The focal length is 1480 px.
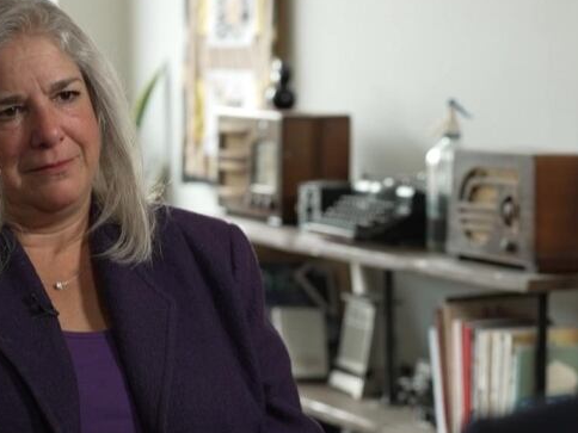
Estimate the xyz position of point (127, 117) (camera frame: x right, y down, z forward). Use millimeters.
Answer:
(-258, -158, 2345)

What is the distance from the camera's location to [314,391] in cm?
382

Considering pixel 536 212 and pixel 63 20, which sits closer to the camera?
pixel 63 20

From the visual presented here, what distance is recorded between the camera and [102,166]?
2336 millimetres

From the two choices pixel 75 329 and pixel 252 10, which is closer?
pixel 75 329

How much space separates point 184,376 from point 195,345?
0.06 m

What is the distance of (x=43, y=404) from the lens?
2.03 meters

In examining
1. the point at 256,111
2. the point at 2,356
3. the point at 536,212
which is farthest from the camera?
the point at 256,111

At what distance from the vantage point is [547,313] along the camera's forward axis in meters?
3.12

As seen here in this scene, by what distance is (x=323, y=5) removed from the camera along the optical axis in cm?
424

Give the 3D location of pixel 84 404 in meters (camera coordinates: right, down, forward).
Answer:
(-0.29, 0.27, 2.08)

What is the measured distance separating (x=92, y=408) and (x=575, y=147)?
161 cm

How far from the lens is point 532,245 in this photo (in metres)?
2.99

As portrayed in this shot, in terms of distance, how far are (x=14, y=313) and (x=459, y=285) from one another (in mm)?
1814

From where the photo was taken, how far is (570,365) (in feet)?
10.3

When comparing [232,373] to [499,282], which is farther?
[499,282]

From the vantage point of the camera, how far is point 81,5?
5400 mm

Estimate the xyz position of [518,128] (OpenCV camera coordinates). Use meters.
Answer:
(0.54, -0.21, 3.49)

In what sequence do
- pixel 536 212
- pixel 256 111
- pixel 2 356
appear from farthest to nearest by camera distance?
pixel 256 111
pixel 536 212
pixel 2 356

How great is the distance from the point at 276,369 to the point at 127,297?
0.26m

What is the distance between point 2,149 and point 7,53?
0.15m

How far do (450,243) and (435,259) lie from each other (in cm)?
5

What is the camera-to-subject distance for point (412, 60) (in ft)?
12.6
